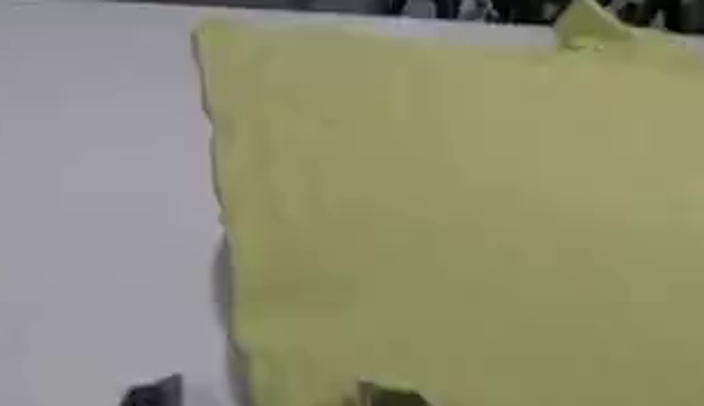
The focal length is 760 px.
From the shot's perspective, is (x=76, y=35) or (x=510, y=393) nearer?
(x=510, y=393)

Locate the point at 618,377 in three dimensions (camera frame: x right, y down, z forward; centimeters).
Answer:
(9.0, 6.0, 27.6)

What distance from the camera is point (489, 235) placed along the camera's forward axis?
1.145ft

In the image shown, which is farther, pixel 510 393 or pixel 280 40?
pixel 280 40

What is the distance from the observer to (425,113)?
472 mm

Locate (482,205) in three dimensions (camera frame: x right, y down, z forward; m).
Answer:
(0.060, 0.001, 0.373)

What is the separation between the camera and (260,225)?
0.32 m

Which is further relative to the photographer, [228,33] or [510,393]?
[228,33]

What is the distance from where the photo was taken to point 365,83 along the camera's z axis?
1.645ft

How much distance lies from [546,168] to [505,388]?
192 millimetres

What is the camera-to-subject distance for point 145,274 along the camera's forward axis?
0.928ft

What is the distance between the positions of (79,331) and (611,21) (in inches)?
21.44

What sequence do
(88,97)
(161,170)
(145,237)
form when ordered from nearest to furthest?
(145,237) < (161,170) < (88,97)

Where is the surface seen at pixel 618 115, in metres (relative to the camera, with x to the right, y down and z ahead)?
(0.166, -0.055, 0.516)

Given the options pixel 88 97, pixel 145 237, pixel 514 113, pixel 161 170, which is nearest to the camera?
pixel 145 237

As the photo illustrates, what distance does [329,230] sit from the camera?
1.080 feet

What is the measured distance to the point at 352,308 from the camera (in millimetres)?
280

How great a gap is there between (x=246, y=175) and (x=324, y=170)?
40 millimetres

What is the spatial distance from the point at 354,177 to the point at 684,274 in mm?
150

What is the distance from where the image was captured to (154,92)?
0.45 metres

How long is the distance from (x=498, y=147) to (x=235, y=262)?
0.20 metres

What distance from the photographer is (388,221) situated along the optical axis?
344 mm

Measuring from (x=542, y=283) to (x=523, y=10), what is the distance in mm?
984
